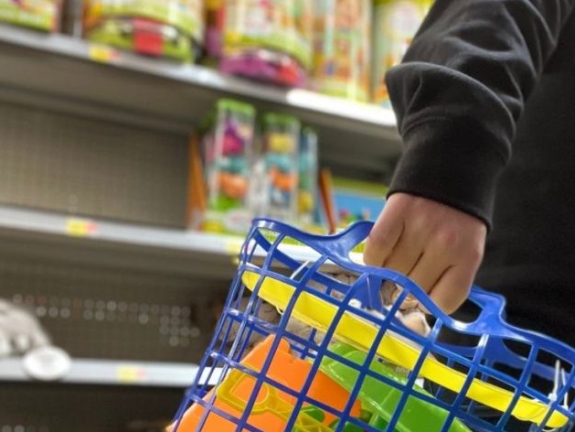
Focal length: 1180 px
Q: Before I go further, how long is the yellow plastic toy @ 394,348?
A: about 27.3cm
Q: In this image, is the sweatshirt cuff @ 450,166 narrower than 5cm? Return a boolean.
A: false
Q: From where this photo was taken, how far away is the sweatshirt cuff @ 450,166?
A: about 98.4cm
